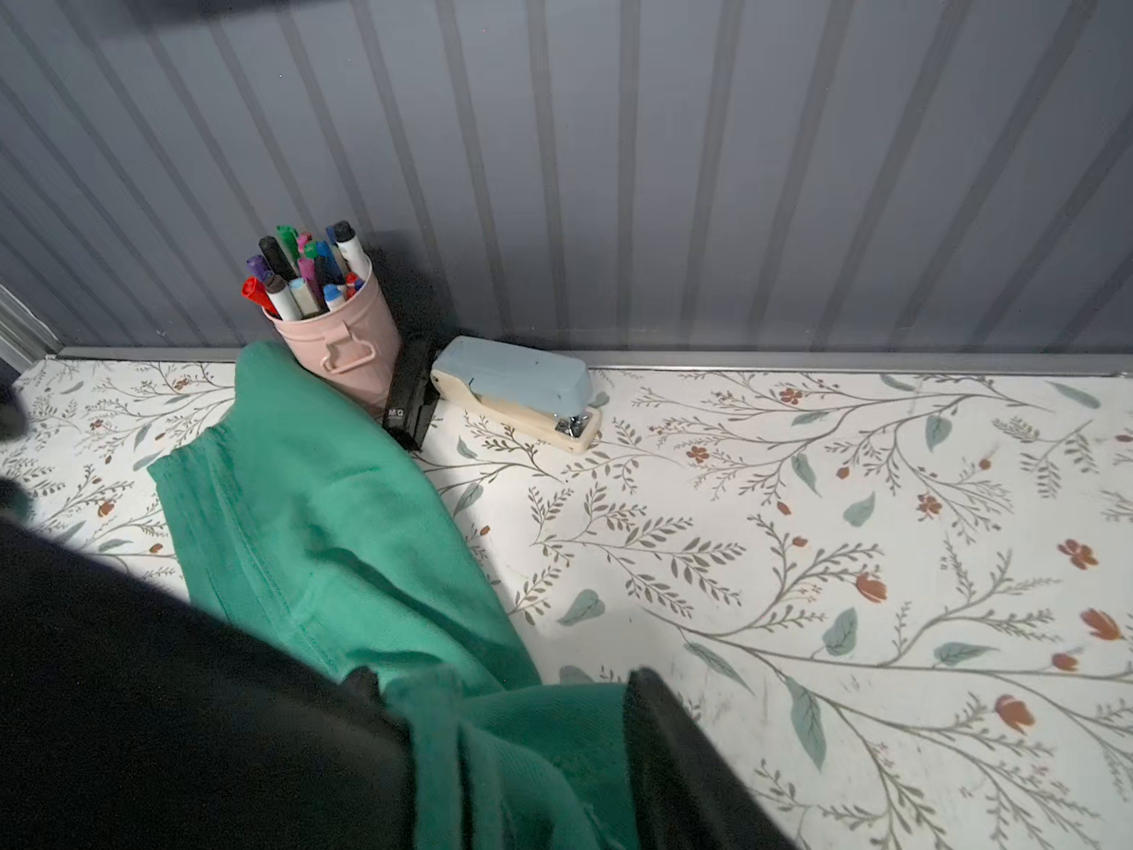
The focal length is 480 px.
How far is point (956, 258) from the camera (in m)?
0.350
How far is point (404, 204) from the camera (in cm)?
40.6
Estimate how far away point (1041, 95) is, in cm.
27.6
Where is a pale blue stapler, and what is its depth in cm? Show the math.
Location: (517, 385)
Edges: (506, 424), (533, 349)
Span in pixels = sqrt((533 - 506)^2 + (424 - 349)^2) = 80 px
True span ≈ 6.7 cm
Depth = focal length * true span / span in pixels = 480 * 6.7 / 80 = 40.2 cm
